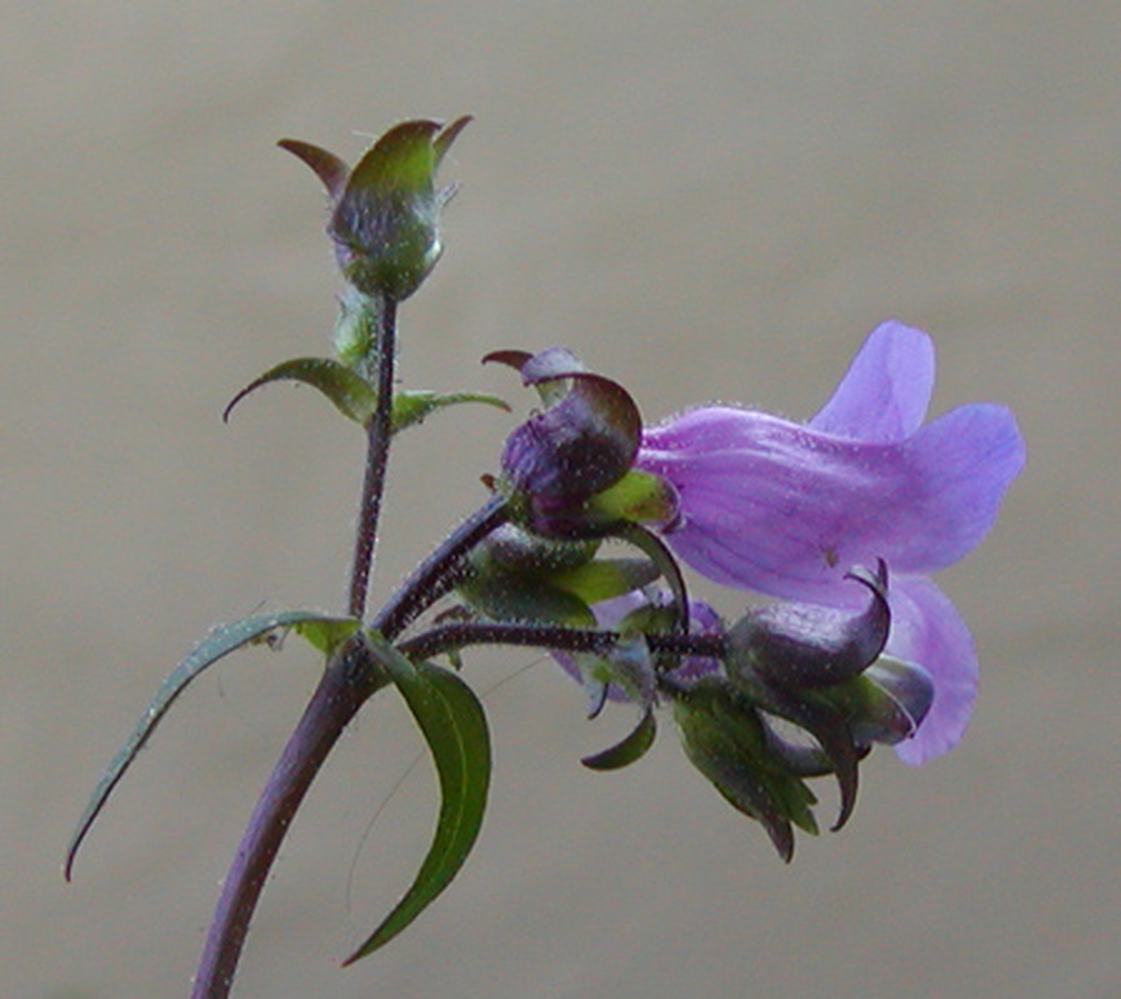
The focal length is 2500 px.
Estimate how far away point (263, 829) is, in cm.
13.4
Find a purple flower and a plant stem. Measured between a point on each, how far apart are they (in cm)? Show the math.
Purple flower: at (852, 504), depth ≈ 13.8 cm
Plant stem: at (554, 639), depth ≈ 13.6 cm
Offset across the image ≈ 1.8 cm
Depth offset = 13.8 − 13.6 = 0.2 cm
Distance = √(offset across the image² + depth offset²) = √(1.8² + 0.2²) = 1.8 cm
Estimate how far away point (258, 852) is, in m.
0.13
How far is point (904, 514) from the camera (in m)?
0.14
